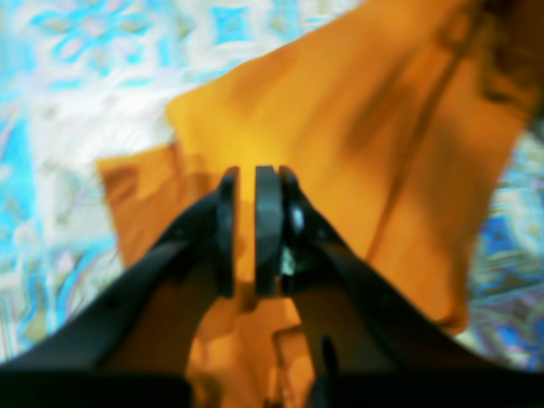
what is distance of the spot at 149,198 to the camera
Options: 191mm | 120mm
191mm
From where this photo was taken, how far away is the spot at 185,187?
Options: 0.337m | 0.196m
0.196m
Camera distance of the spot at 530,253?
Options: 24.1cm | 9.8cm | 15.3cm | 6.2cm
24.1cm
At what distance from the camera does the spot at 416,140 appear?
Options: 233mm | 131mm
233mm
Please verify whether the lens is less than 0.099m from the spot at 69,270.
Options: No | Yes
No
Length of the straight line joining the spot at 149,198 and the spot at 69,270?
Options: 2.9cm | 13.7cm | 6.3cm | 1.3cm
6.3cm
